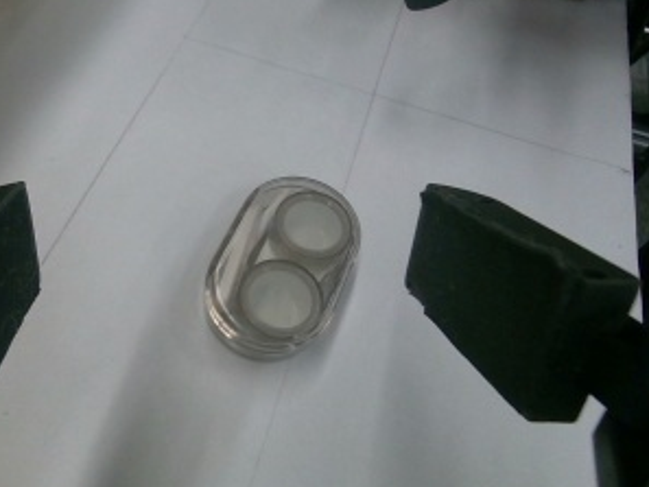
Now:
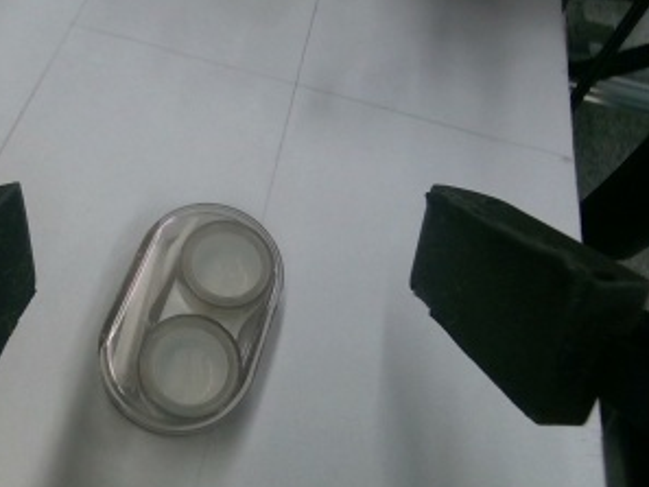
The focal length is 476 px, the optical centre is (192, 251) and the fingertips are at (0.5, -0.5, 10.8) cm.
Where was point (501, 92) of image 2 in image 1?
[567, 111]
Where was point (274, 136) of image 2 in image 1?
[353, 133]
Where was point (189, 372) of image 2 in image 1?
[279, 303]
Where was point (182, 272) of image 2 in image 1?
[275, 229]
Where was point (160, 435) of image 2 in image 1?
[249, 358]
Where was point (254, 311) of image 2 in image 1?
[335, 264]
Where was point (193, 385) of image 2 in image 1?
[282, 313]
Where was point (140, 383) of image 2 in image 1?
[240, 306]
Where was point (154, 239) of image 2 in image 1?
[252, 203]
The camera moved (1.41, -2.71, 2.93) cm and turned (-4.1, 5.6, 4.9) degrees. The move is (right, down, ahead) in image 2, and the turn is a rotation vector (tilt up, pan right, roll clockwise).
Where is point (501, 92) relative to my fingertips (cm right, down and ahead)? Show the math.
Same point in image 1: (567, 111)
Lens distortion: small
Corrected for the turn = (567, 111) rotated by (4.1, -5.6, -4.9) degrees = (491, 55)
Parallax in y = 55 - 92 = -37 px
Pixels from centre = 55 - 251 = -196 px
Depth = (focal length * move down - pixels from centre * move ahead) / parallax = (476 * (-2.71) - (-196) * 2.93) / (-37) = (-1289.96 - (-574.28)) / (-37) = -715.68 / (-37) = 19.3 cm
Right of the camera ~ 12.7 cm
Down from the camera ~ -6.6 cm
From the fingertips = (right, down, depth) - fingertips = (12.7, -6.6, 19.3) - (0.5, -0.5, 10.8) = (12.2, -6.1, 8.5) cm
Would closing now pinch that exact spot? no
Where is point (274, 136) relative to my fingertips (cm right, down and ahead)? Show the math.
Same point in image 1: (353, 133)
Lens distortion: small
Corrected for the turn = (353, 133) rotated by (4.1, -5.6, -4.9) degrees = (294, 88)
Parallax in y = 88 - 136 = -48 px
Pixels from centre = 88 - 251 = -163 px
Depth = (focal length * move down - pixels from centre * move ahead) / parallax = (476 * (-2.71) - (-163) * 2.93) / (-48) = (-1289.96 - (-477.59)) / (-48) = -812.37 / (-48) = 16.9 cm
Right of the camera = (x - centre x) * depth / focal length = (274 - 192) * 16.9 / 476 = 2.9 cm
Down from the camera = (y - centre y) * depth / focal length = (136 - 251) * 16.9 / 476 = -4.1 cm
From the fingertips = (right, down, depth) - fingertips = (2.9, -4.1, 16.9) - (0.5, -0.5, 10.8) = (2.4, -3.6, 6.1) cm
Would closing now pinch that exact spot? no
